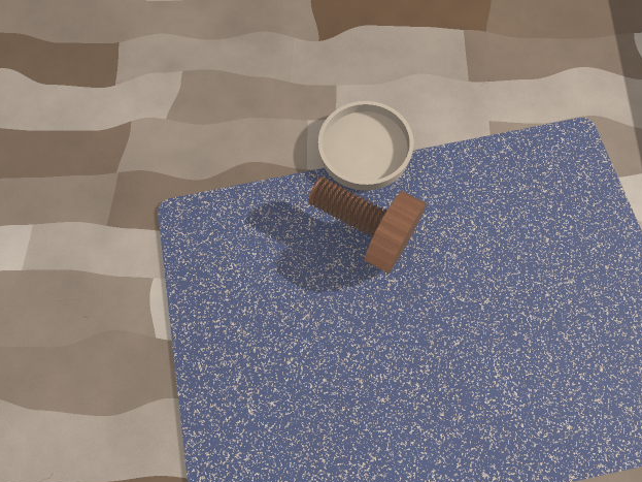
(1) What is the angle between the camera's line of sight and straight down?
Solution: approx. 21°
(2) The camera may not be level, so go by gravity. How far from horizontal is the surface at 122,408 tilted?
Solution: approx. 0°
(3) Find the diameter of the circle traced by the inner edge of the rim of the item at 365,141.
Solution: approx. 59 millimeters
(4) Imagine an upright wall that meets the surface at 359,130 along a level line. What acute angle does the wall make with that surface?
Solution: approx. 90°
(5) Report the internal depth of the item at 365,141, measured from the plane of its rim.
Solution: approx. 8 millimeters
